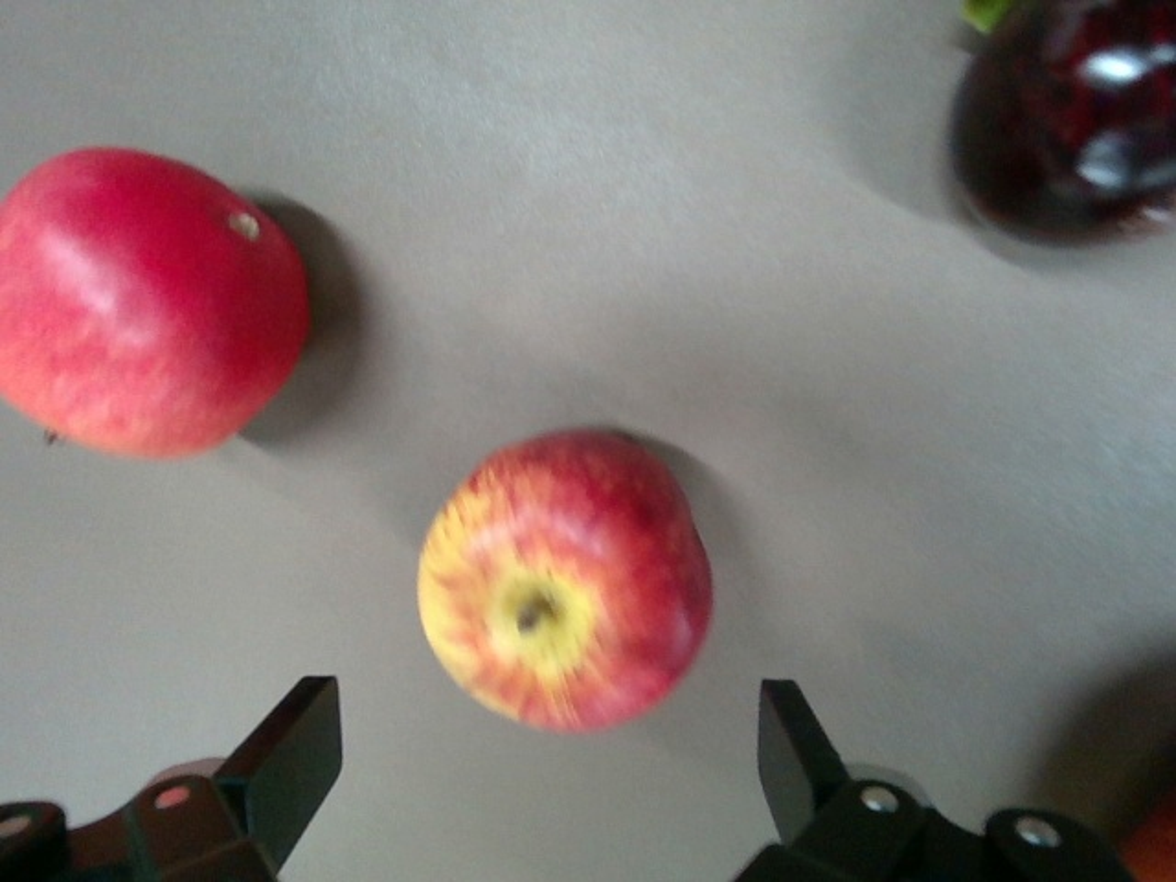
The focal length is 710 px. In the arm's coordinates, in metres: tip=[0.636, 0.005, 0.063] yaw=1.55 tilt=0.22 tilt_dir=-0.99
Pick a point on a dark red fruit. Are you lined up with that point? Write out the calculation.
Dark red fruit: pixel (1075, 113)
Where the gripper would land: (553, 708)
Error right in the image ≈ 0.102 m
Error up in the image ≈ 0.128 m
Image right, in the arm's axes = (cos(yaw), sin(yaw)) = (cos(1.55), sin(1.55)) = (0.021, 1.000)
Image up, in the arm's axes = (-sin(yaw), cos(yaw)) = (-1.000, 0.021)
Move = error right × image right + error up × image up = 0.102 × (0.021, 1.000) + 0.128 × (-1.000, 0.021) = (-0.126, 0.105) m
Goal = tip + move = (0.636, 0.005) + (-0.126, 0.105) = (0.510, 0.110) m
Distance to move = √((-0.126)² + 0.105²) = 0.164 m
Lined up (within 0.02 m)? 0.164 ≥ 0.02, so no
